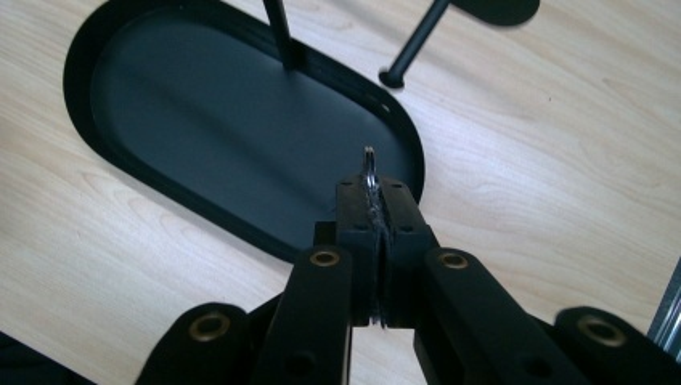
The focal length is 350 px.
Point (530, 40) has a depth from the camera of 307 millimeters.
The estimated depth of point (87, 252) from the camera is 285 millimeters.
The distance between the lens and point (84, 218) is 287 millimeters.
